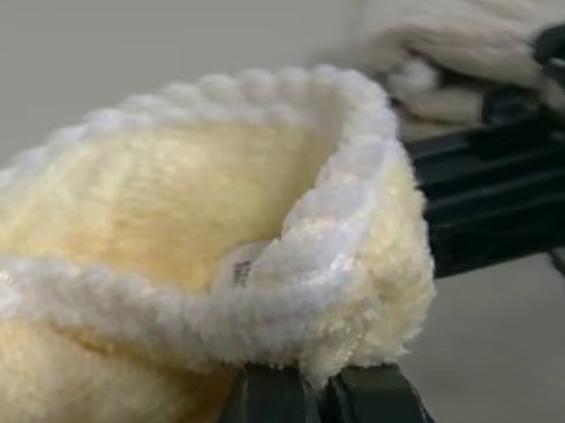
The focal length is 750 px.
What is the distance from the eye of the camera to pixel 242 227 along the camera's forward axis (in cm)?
11.7

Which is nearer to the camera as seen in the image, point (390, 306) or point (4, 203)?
point (390, 306)

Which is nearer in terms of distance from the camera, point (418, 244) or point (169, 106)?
point (418, 244)

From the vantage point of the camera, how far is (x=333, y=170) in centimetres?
9.2

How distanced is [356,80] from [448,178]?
0.05 m

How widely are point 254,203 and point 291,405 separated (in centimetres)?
4.7

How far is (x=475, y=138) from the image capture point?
16.8 cm

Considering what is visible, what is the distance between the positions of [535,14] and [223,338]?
26.8 cm

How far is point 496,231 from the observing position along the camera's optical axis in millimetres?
161

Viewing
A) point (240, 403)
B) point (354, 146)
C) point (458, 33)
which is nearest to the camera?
point (240, 403)

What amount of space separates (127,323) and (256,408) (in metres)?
0.03

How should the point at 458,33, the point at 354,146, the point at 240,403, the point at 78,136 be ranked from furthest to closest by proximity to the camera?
the point at 458,33
the point at 78,136
the point at 354,146
the point at 240,403

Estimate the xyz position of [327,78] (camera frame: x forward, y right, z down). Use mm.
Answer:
(123, 7, -21)

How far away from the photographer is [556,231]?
16.4cm

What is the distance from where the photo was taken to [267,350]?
0.269 ft

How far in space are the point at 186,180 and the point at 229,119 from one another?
0.039 ft

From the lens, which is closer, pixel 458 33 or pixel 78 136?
pixel 78 136

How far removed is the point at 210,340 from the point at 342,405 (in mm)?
18

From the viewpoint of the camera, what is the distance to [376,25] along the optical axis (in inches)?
12.39

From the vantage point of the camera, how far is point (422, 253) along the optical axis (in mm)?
92

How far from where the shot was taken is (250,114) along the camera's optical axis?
123 millimetres

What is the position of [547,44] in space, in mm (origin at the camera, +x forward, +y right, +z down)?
(173, 58, -36)

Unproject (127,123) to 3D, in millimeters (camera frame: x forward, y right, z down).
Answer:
(129, -27, -15)
